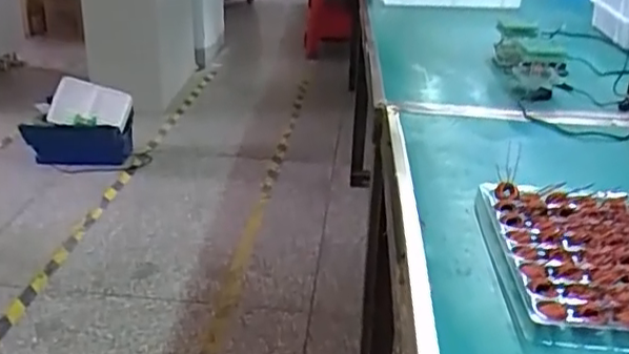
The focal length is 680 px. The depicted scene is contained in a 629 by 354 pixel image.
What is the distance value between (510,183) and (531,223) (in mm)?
84

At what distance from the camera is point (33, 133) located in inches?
94.76

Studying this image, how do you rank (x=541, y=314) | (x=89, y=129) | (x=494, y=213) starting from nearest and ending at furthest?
(x=541, y=314) → (x=494, y=213) → (x=89, y=129)

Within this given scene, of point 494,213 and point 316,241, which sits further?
point 316,241

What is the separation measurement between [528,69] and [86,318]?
123.7 cm

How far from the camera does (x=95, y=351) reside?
5.234 feet

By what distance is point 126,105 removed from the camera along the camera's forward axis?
2492 mm

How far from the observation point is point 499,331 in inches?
22.85

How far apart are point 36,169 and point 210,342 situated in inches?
43.97

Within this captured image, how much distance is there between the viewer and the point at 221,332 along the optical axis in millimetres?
1681

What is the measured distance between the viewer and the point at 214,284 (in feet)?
6.12

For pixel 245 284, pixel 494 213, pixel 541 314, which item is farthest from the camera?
pixel 245 284

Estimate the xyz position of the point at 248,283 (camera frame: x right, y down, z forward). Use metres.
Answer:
(-0.190, 0.308, 1.962)

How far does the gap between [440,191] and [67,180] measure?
1864 mm

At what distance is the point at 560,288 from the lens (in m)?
0.62

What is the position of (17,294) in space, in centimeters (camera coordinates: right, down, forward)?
(-77.3, 30.7, 177.2)

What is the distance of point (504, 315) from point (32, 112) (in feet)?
7.36

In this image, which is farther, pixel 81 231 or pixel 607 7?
pixel 81 231

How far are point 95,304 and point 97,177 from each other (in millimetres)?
793

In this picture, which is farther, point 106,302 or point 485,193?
point 106,302

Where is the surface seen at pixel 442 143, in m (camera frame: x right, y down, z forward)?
(0.192, -0.050, 1.012)

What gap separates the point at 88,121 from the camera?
2.38m

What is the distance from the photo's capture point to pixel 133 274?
6.269ft
